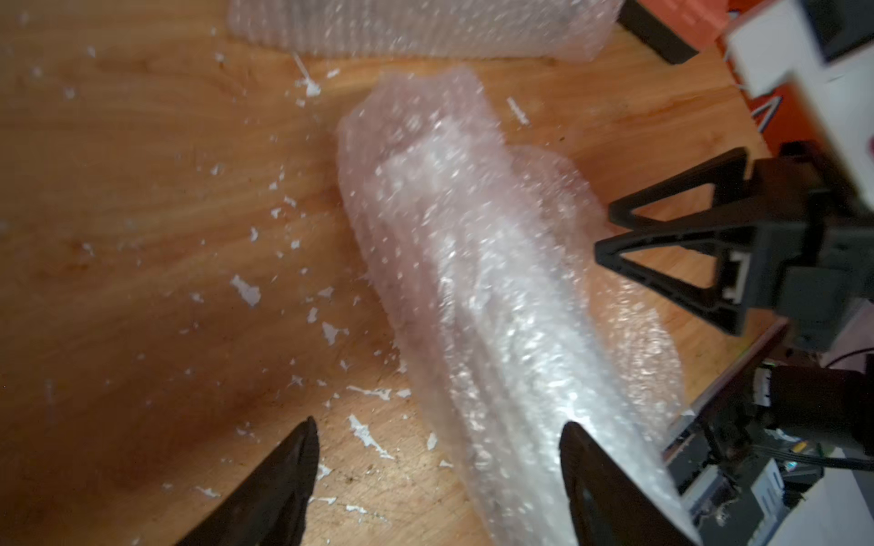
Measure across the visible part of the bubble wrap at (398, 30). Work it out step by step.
True size ≈ 28.2 cm
Endpoints: (230, 30), (610, 30)
Size in pixels = 610 - 230 = 380 px
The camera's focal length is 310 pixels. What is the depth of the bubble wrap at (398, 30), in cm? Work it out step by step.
Distance = focal length * true size / size in pixels = 310 * 28.2 / 380 = 23.0 cm
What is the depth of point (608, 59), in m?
0.33
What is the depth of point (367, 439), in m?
0.19
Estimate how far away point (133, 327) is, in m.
0.16
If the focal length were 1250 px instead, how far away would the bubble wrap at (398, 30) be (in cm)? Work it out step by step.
Distance = focal length * true size / size in pixels = 1250 * 28.2 / 380 = 92.8 cm
